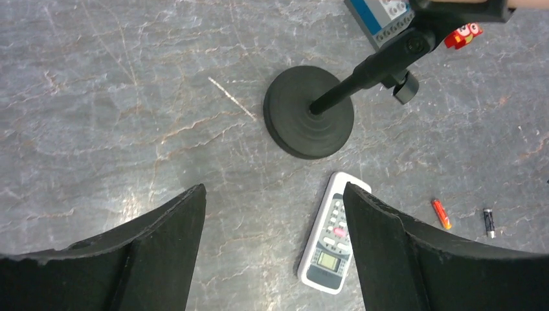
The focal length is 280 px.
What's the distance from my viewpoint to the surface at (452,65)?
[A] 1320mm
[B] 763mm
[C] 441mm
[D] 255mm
[C]
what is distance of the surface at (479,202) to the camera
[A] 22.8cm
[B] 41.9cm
[B]
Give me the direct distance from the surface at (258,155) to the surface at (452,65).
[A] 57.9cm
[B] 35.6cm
[B]
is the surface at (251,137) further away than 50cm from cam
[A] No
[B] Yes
[A]
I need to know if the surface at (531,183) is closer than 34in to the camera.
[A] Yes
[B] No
[A]
